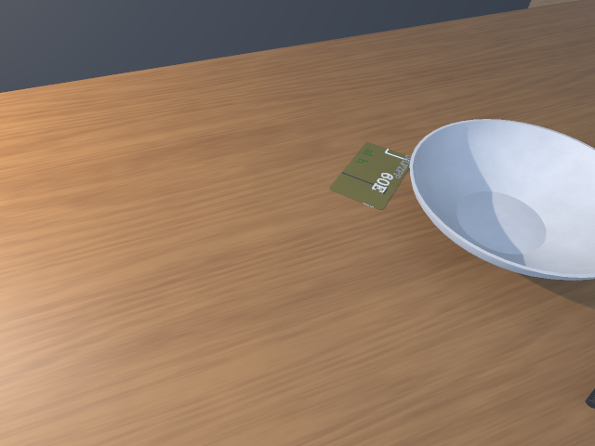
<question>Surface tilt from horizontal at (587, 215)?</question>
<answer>37 degrees</answer>
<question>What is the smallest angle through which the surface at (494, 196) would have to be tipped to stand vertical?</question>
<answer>89 degrees</answer>
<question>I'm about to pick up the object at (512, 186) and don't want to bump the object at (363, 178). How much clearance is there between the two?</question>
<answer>0.03 metres</answer>
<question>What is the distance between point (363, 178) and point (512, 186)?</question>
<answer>0.13 metres</answer>
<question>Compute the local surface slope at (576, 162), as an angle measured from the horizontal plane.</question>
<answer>52 degrees</answer>
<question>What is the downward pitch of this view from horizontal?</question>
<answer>49 degrees</answer>
